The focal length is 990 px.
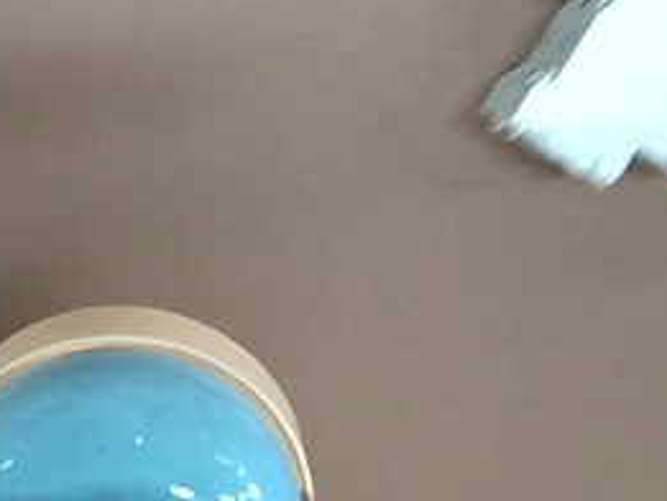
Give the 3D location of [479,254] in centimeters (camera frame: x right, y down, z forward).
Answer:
(5.3, 0.1, 38.3)

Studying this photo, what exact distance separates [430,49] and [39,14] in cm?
14.0

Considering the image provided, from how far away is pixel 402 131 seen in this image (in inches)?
14.42

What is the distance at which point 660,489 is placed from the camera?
420 mm

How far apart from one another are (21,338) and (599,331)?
0.940ft

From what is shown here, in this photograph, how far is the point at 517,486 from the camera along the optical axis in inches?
16.14

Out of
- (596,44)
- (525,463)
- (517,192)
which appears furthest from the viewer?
(525,463)

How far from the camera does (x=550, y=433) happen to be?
40.6 centimetres

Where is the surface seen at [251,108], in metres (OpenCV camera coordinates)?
(-0.030, -0.051, 0.355)

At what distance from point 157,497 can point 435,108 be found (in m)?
0.258

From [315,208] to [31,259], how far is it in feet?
0.349

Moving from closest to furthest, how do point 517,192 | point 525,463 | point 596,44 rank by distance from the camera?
point 596,44 → point 517,192 → point 525,463

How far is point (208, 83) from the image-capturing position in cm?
35.0

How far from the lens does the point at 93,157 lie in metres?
0.349

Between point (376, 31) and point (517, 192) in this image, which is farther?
point (517, 192)

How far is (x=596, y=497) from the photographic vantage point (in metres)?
0.417

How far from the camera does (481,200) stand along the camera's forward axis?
37.8 cm

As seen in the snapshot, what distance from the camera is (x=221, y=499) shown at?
0.133m

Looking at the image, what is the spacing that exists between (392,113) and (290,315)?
84 mm

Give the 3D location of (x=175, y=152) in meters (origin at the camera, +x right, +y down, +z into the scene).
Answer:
(-0.058, -0.036, 0.354)

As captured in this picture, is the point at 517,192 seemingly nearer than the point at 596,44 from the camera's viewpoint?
No

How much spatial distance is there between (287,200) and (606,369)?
142mm
